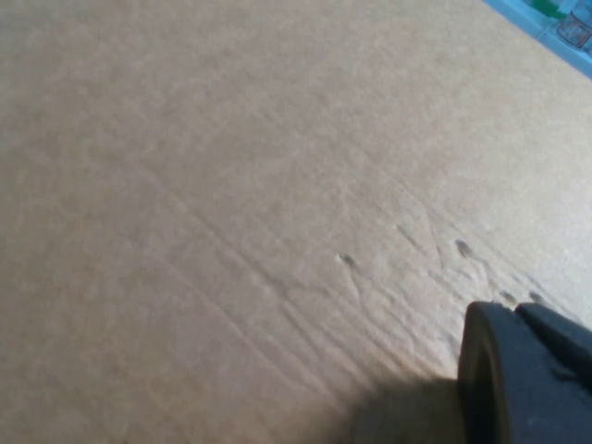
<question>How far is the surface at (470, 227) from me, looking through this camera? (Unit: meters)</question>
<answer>0.226 m.</answer>
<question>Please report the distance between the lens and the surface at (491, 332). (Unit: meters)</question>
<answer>0.103 m.</answer>
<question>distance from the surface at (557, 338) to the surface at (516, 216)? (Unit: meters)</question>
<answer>0.152 m.</answer>
